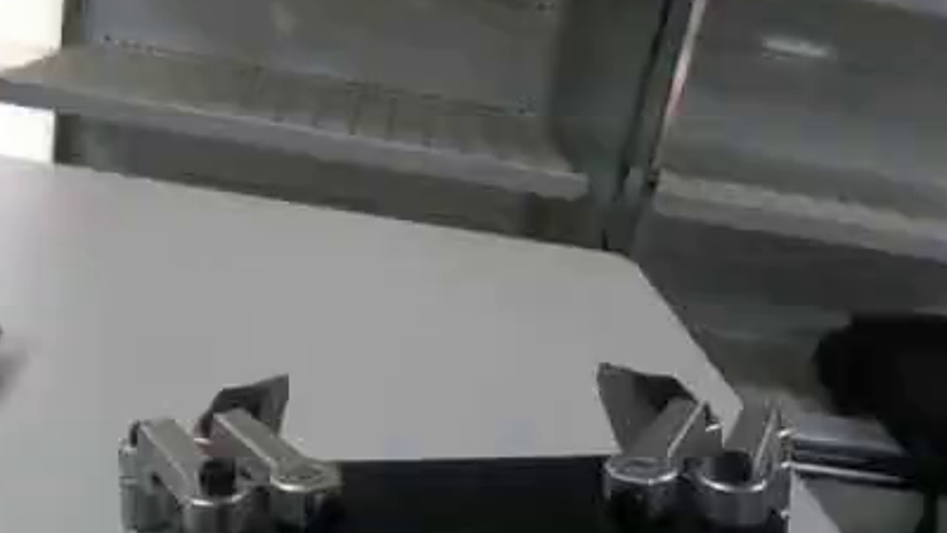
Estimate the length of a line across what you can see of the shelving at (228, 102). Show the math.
Real span ~ 85.8 cm
Opposite edges: (20, 67), (561, 158)
Apparent span = sqrt((561 - 20)**2 + (158 - 67)**2) = 549 px
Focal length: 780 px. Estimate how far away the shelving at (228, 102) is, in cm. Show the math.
Distance = focal length * real span / apparent span = 780 * 85.8 / 549 = 121.9 cm
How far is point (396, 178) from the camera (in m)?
1.506
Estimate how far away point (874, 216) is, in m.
1.285
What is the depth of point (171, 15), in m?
1.433
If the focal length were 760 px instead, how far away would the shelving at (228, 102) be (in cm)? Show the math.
Distance = focal length * real span / apparent span = 760 * 85.8 / 549 = 118.8 cm
